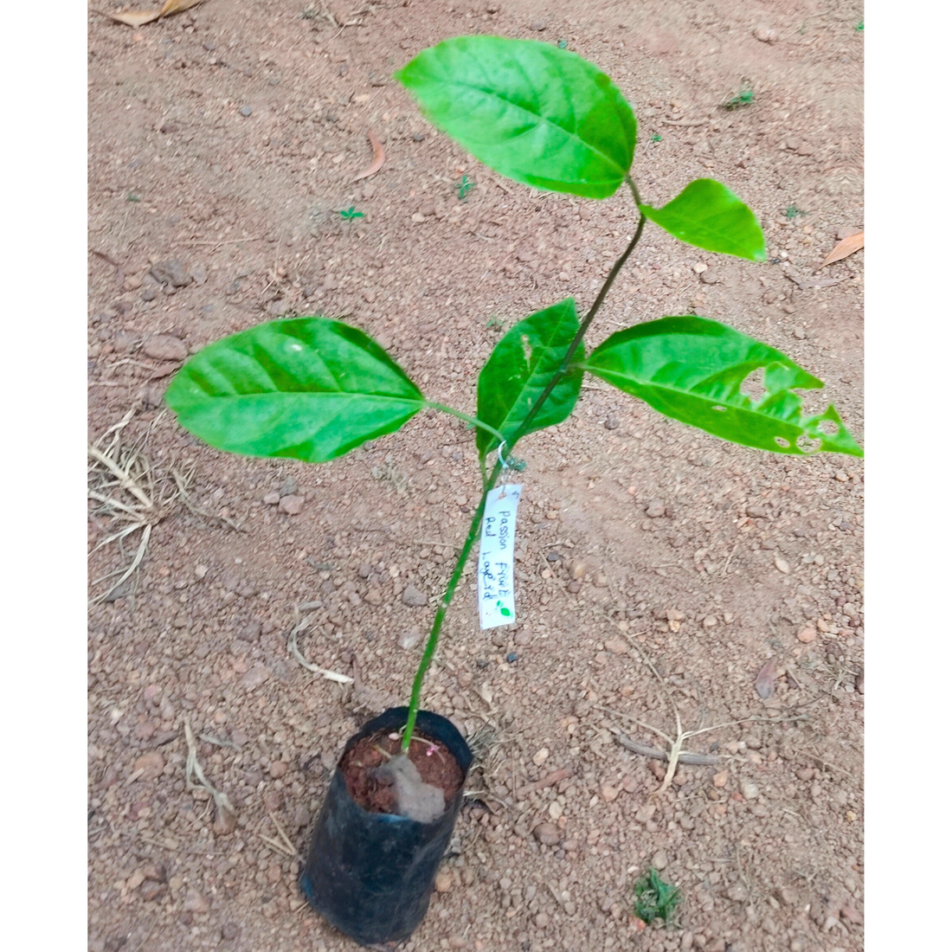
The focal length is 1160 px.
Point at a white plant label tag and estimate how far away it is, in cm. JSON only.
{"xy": [497, 558], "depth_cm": 66.8}
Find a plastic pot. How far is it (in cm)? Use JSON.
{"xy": [380, 848], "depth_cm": 69.3}
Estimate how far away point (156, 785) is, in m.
0.812
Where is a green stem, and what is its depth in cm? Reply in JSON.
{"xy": [495, 476], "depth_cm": 61.1}
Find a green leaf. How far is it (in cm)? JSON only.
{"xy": [716, 382], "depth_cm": 56.3}
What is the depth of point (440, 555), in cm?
93.2
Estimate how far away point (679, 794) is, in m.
0.822
